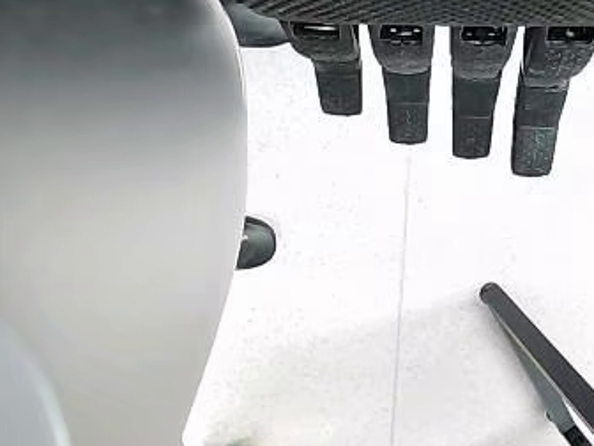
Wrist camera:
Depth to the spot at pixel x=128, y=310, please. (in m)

0.088

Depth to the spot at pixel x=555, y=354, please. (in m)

0.584

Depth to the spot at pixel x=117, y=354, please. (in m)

0.089

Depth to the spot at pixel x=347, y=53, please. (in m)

0.132

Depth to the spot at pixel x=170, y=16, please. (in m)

0.086

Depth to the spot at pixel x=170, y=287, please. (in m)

0.092

